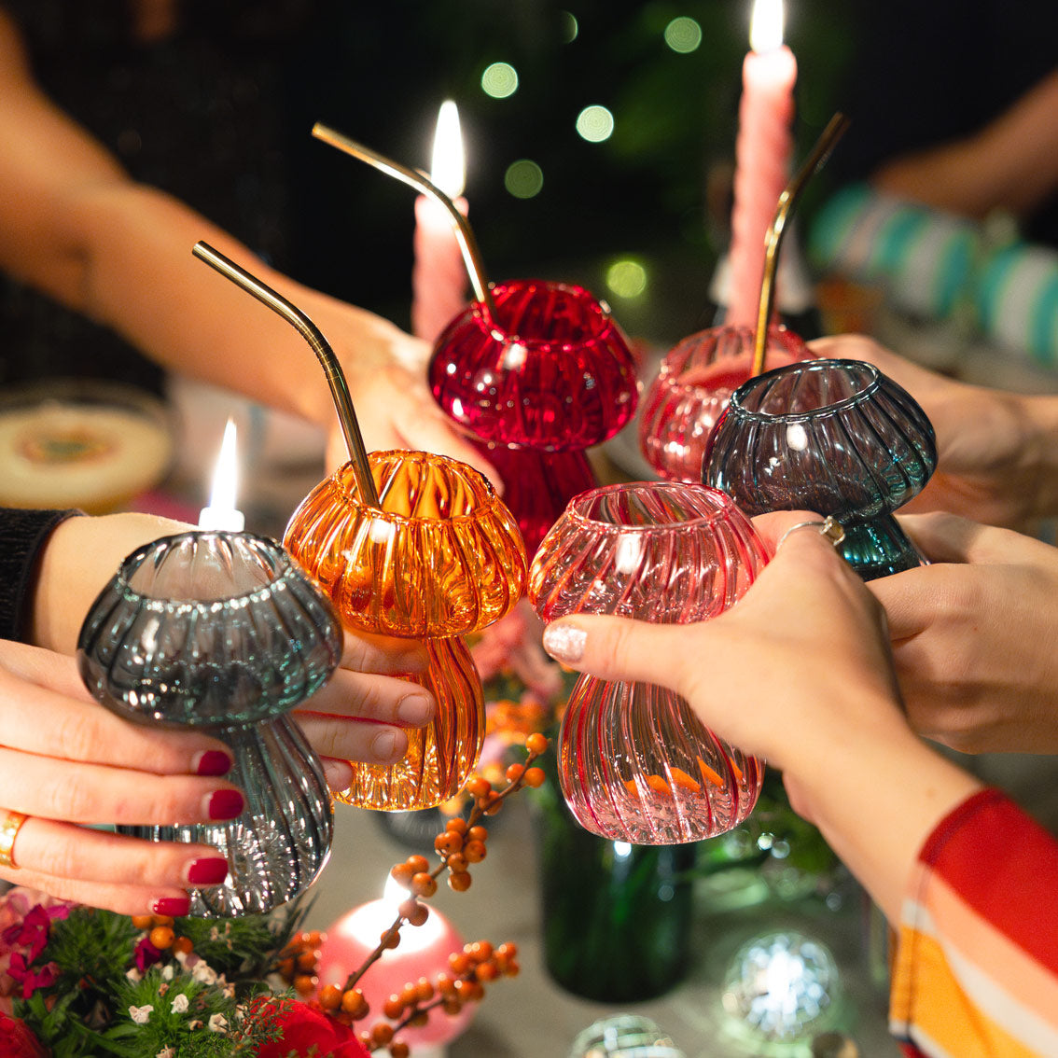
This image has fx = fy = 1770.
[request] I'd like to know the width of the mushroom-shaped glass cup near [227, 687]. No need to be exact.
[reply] I'd put it at 7 cm.
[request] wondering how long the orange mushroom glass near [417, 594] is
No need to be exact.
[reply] Around 12 cm long.
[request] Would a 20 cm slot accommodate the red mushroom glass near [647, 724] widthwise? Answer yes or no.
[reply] Yes.
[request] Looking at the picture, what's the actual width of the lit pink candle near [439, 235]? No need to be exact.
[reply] Just about 2 cm.
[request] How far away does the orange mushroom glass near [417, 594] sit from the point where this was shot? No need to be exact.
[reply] Approximately 58 cm.
